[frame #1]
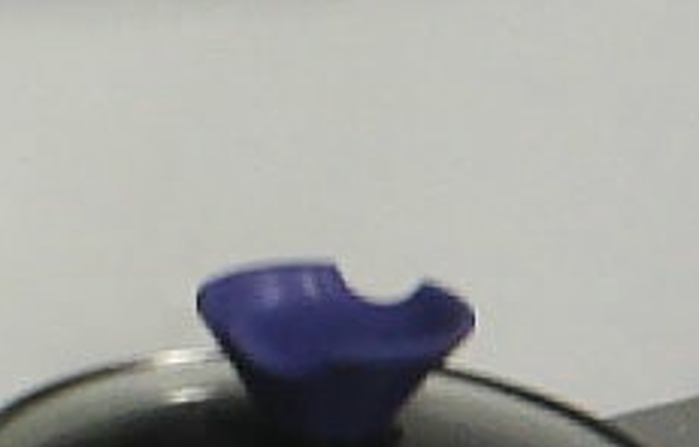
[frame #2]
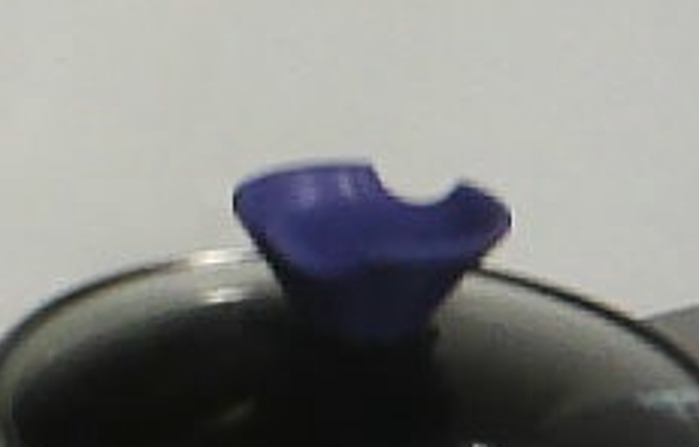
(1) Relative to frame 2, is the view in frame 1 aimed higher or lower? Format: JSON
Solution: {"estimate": "higher"}
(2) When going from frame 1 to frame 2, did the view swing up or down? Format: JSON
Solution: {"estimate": "down"}
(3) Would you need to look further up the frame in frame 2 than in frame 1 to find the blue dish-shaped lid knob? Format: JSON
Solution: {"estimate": "yes"}
